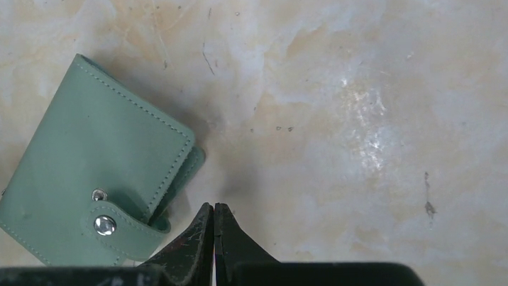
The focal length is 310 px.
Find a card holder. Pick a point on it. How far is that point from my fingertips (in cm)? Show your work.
Where the fingertips would meet: pixel (216, 208), depth ≈ 14.9 cm
Card holder: pixel (112, 158), depth ≈ 14.3 cm
Forward = object depth − fingertip depth = 14.3 − 14.9 = -0.6 cm
Right of the fingertips ≈ -4.8 cm
Down from the fingertips ≈ -2.4 cm
Total distance = √(forward² + right² + down²) = √((-0.6)² + (-4.8)² + (-2.4)²) = 5.4 cm
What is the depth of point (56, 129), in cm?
14.9
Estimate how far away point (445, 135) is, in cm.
13.7
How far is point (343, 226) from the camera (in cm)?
15.1
